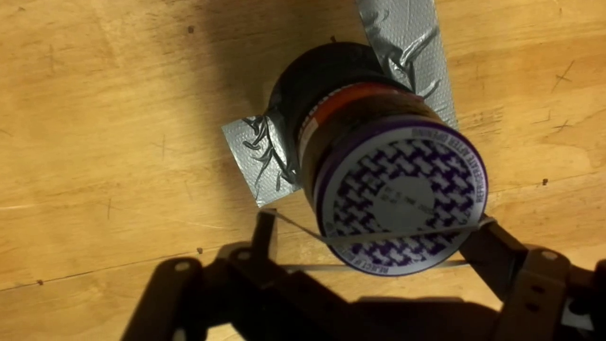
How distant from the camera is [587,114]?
0.275m

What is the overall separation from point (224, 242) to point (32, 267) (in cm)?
16.0

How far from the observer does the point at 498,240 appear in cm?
13.0

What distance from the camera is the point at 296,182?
0.276m

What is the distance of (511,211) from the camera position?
1.009 feet

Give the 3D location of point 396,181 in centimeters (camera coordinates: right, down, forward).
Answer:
(3.4, 0.3, 12.9)

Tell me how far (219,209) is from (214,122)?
7.2 cm

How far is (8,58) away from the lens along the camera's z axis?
225 millimetres

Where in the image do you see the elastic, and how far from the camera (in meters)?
(403, 235), 0.136 meters

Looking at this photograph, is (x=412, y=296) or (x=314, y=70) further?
(x=412, y=296)

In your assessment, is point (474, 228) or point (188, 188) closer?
point (474, 228)

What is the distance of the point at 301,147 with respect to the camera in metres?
0.175

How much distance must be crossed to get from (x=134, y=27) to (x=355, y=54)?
145 millimetres

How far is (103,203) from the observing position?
0.890 ft

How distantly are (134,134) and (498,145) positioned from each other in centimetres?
28.1

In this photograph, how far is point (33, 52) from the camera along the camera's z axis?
22.5cm

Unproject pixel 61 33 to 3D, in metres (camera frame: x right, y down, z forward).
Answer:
(-0.155, -0.089, 0.222)

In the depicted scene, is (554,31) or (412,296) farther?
(412,296)
